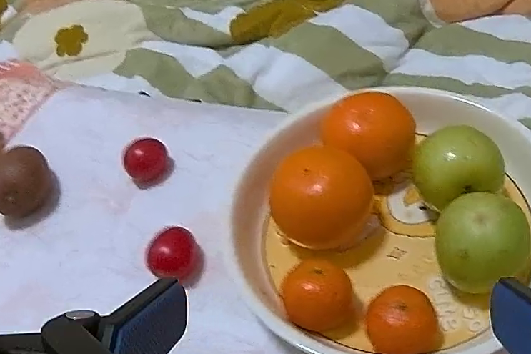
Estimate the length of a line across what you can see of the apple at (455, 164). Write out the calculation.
Physical span ≈ 5.1 cm
Opposite edges: (413, 179), (499, 149)
Apparent span = √((499 - 413)² + (179 - 149)²) = 91 px
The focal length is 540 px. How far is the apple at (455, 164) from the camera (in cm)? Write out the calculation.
Depth = focal length × physical span / apparent span = 540 × 5.1 / 91 = 30.3 cm
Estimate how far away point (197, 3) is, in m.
0.891
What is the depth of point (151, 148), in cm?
35.9
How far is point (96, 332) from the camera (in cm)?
9.2
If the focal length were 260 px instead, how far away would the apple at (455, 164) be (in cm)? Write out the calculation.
Depth = focal length × physical span / apparent span = 260 × 5.1 / 91 = 14.6 cm
